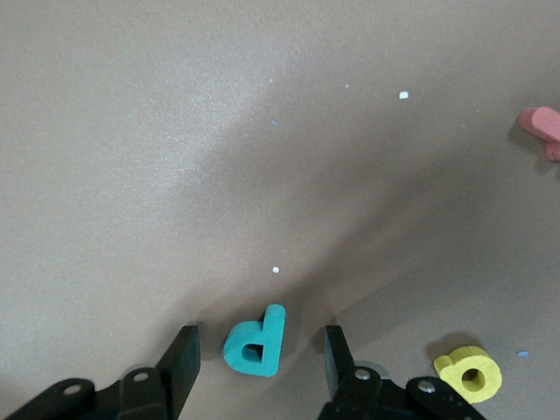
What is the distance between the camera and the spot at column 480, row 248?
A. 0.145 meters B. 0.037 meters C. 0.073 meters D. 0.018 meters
A
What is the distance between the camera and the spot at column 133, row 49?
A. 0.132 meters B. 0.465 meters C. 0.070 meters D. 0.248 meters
A
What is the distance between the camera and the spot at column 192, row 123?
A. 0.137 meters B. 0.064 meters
A
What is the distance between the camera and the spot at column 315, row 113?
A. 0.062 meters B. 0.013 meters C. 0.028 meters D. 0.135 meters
D
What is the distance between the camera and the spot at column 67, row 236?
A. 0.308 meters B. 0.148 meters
B
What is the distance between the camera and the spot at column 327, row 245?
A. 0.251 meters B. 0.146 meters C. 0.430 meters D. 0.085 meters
B
